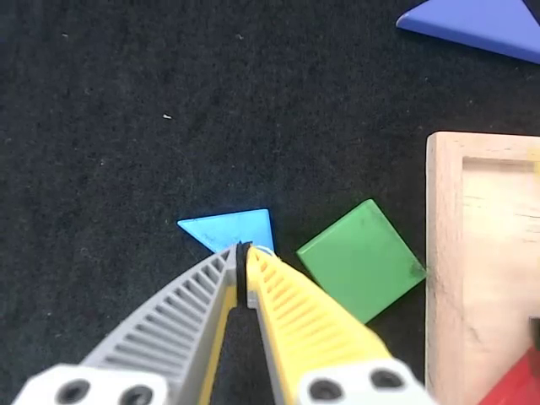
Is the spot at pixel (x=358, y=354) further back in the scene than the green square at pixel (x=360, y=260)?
No
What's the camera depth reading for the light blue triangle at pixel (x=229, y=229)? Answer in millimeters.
141
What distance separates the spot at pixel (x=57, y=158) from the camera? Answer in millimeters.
150
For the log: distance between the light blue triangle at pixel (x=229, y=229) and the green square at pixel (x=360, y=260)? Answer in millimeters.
50
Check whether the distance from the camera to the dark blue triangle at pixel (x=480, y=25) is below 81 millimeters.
No
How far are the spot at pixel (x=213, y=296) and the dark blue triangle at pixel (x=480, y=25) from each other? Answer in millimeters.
148
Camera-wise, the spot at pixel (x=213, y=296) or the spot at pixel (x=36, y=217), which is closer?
spot at pixel (x=213, y=296)
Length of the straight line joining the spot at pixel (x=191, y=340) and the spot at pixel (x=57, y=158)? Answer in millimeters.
103
